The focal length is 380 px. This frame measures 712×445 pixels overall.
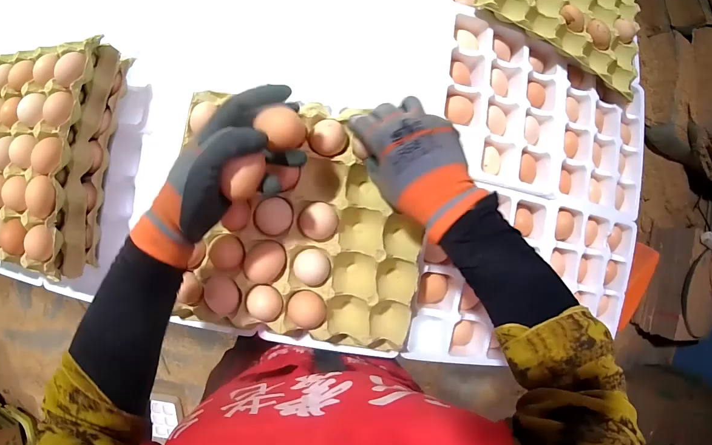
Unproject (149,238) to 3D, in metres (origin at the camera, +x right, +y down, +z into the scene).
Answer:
(-0.168, 0.010, 0.273)

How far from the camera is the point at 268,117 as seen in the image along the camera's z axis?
0.320 m

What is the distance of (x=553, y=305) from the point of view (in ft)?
0.908

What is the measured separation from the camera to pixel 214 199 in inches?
11.46

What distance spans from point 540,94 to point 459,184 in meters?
0.314

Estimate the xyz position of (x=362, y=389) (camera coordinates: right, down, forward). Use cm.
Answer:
(0.4, 12.8, 26.9)

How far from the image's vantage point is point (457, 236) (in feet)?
0.991

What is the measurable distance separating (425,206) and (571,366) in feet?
0.597

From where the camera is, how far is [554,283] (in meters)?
0.295

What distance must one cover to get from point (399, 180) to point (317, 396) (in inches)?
7.46

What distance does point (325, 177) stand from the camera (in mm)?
430

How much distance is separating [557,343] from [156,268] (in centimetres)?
34.0

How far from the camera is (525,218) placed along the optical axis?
497mm

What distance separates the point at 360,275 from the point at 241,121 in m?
0.226

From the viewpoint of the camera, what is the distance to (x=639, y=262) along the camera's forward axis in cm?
144.2

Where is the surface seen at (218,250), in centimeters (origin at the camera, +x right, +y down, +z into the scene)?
(-15.8, 3.0, 40.8)

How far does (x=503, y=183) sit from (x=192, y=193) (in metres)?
0.376

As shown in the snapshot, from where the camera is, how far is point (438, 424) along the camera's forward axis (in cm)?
22.1
